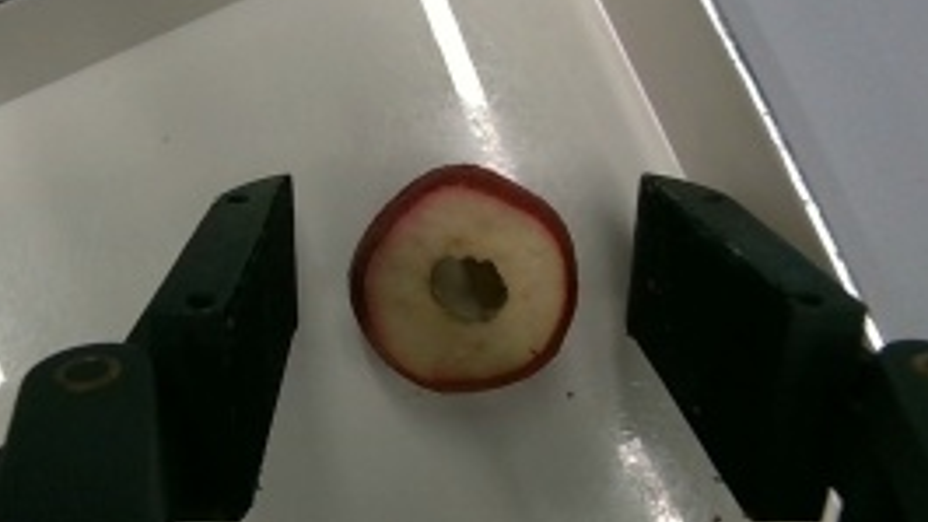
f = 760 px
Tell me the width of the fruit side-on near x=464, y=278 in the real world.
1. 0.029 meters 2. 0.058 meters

1. 0.029 meters

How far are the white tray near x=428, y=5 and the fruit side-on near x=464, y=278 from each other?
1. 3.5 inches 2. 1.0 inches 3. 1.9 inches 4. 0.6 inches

3. 1.9 inches

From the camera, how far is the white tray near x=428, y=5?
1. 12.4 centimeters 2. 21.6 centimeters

1. 12.4 centimeters

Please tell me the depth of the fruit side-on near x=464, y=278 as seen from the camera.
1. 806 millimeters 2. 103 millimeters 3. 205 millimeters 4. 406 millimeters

2. 103 millimeters

